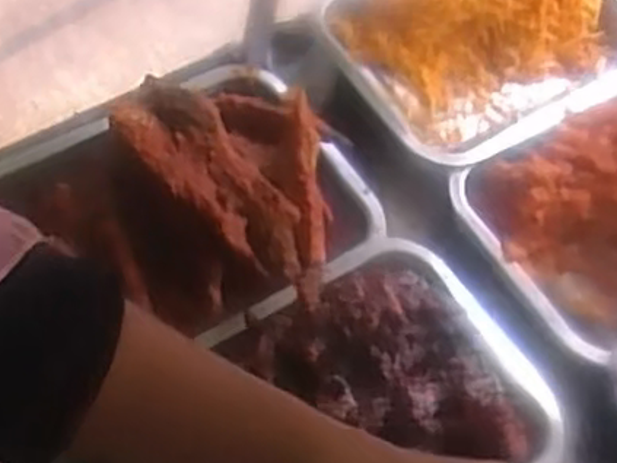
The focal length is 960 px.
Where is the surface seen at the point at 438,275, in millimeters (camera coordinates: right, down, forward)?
(85, 29, 640)

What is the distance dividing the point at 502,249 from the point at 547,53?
211 millimetres

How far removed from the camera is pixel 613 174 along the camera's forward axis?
67.1cm

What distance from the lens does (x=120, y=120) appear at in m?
0.640

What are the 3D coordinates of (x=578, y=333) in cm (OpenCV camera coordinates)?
(17.9, 6.8, 65.2)

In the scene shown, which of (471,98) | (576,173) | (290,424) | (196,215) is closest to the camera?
(290,424)

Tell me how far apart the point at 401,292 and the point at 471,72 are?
0.248 meters

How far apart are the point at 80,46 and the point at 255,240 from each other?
1.342 meters

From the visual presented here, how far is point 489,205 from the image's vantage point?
2.265ft

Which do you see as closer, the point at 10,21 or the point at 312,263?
the point at 312,263

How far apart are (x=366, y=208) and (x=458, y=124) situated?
0.452 ft

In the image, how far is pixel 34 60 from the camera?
5.953 feet

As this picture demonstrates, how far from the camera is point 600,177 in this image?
67.5cm

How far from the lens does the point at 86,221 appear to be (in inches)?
23.81

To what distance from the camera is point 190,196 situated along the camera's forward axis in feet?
1.942

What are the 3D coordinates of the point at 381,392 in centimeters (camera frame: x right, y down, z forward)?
(4.0, 8.9, 53.4)

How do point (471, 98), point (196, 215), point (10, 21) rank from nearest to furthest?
point (196, 215) → point (471, 98) → point (10, 21)

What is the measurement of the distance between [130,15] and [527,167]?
53.07 inches

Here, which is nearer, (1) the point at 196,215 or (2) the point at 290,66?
(1) the point at 196,215

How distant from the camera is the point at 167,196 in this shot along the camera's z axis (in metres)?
0.592

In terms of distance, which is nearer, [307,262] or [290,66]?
[307,262]

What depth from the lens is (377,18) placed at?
2.490 ft

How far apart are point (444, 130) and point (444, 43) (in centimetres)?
7.2
